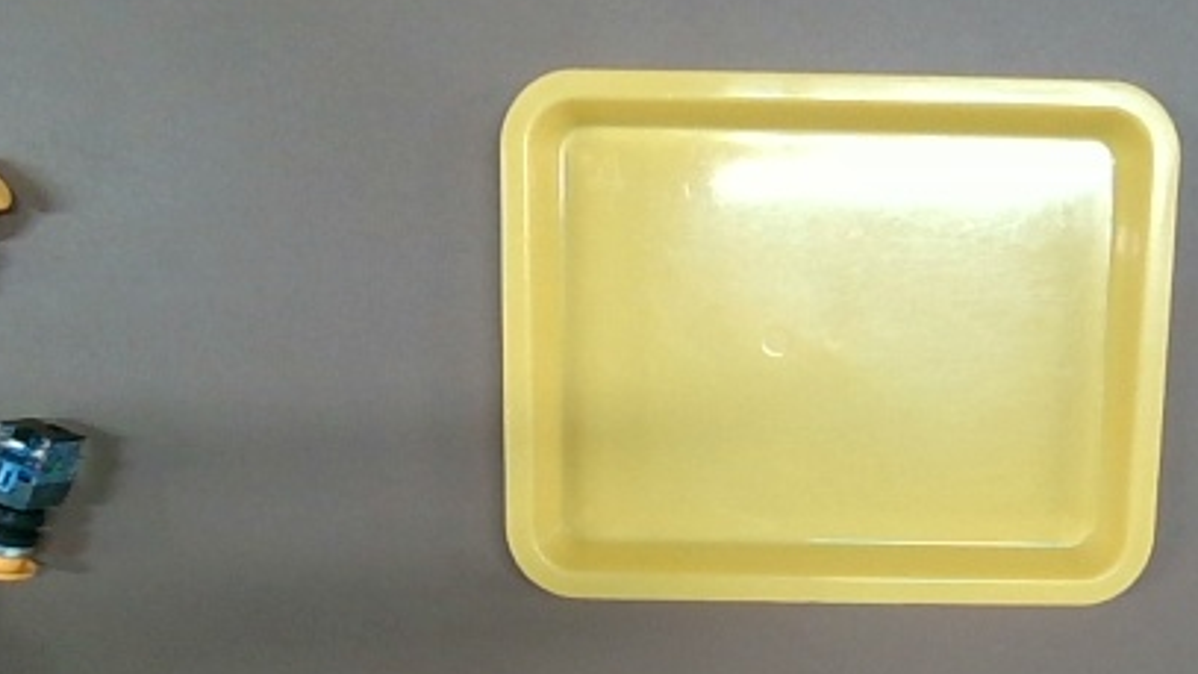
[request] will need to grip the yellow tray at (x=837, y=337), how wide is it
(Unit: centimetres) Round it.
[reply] roughly 33 cm
